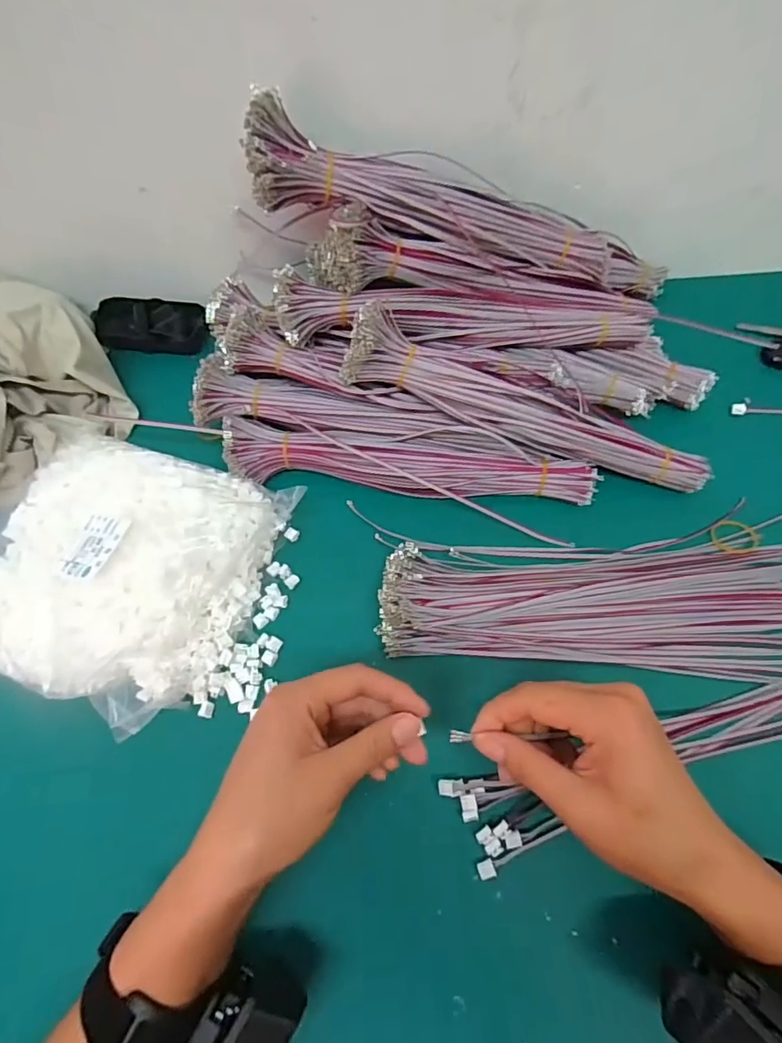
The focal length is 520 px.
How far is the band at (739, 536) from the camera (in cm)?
40.2
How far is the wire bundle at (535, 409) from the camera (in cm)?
40.1
